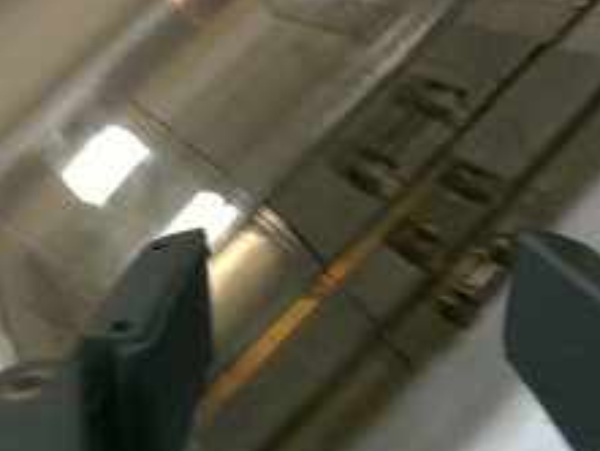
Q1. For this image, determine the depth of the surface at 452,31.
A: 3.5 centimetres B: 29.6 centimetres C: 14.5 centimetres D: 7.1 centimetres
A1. C

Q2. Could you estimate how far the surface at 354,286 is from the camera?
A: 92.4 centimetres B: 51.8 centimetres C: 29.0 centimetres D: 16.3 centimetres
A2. D

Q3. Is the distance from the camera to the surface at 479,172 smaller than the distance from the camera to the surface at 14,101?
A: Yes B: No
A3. A

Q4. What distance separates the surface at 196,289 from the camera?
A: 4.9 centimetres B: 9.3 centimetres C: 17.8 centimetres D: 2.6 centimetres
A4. B

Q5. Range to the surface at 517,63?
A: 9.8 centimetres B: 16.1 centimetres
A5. B

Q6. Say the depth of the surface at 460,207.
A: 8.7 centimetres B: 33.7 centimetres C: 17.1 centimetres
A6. C

